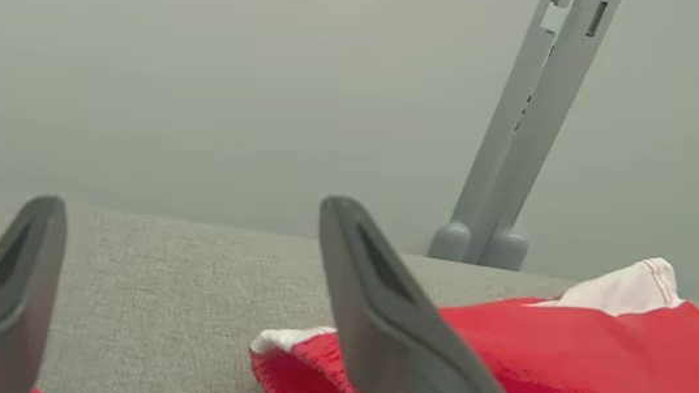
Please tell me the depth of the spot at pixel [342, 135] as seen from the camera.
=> 70.1 centimetres
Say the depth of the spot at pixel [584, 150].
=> 77.6 centimetres
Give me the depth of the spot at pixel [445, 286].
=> 40.8 centimetres
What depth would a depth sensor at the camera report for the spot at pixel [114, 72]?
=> 61.1 centimetres
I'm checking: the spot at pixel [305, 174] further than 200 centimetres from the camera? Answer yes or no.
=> No
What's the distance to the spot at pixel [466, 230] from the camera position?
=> 79.1 centimetres
